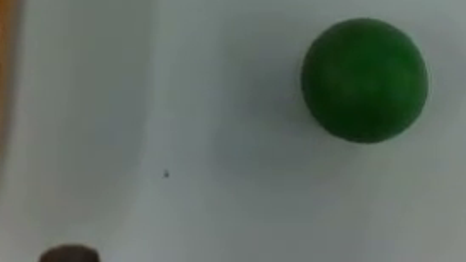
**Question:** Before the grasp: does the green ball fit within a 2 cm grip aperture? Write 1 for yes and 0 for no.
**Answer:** 0

